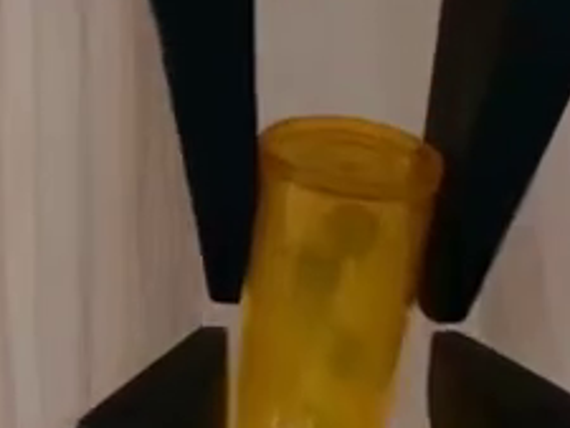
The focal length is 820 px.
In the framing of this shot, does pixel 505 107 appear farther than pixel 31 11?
No

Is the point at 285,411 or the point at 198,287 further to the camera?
the point at 198,287

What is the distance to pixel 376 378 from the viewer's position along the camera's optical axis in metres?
0.103

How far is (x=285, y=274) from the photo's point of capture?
9.8cm

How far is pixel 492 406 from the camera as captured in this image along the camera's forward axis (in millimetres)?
83

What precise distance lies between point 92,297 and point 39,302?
0.023 m

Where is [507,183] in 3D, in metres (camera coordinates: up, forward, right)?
(0.003, 0.095, 0.026)

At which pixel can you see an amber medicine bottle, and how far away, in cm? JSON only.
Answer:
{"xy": [335, 277], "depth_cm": 9.7}

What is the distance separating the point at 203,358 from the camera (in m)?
0.093

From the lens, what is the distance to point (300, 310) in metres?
0.099

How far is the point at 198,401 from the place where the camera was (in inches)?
3.23

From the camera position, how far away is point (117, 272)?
334 millimetres

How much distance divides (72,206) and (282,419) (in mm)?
253

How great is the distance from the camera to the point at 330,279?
0.319ft

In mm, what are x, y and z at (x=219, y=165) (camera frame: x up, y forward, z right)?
(5, 93, -7)

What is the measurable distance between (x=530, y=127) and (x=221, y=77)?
3.5cm

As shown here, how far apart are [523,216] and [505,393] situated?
0.796 feet
